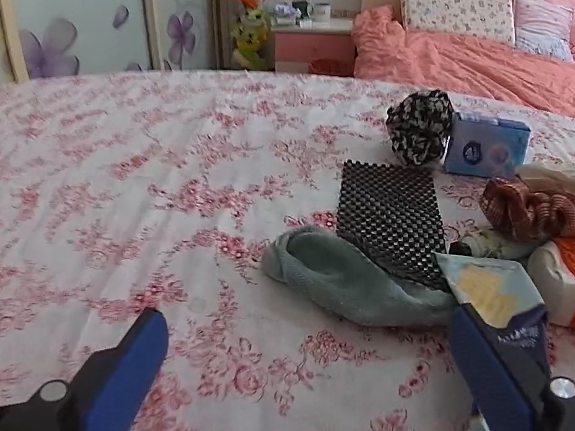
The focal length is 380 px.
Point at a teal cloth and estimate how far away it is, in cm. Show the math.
Pixel: (344, 274)
Edge pixels: (273, 241), (434, 326)
Size in pixels = √((434 - 273)² + (326 - 241)²) = 182 px
Actual size ≈ 10.5 cm
Distance from the camera = focal length · actual size / size in pixels = 380 · 10.5 / 182 = 21.9 cm
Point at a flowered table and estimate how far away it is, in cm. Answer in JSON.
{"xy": [65, 181], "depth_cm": 29.7}
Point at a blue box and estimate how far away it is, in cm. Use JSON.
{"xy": [486, 147], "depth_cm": 29.8}
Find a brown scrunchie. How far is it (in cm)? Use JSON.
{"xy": [530, 205], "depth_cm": 22.0}
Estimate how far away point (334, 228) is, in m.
0.264
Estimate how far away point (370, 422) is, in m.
0.160
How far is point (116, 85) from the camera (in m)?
0.478
